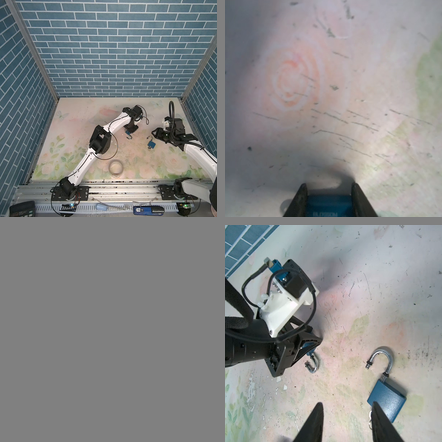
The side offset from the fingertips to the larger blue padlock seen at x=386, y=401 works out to 6.2 centimeters right.
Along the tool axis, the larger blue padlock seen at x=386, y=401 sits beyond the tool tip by 5.9 centimeters.
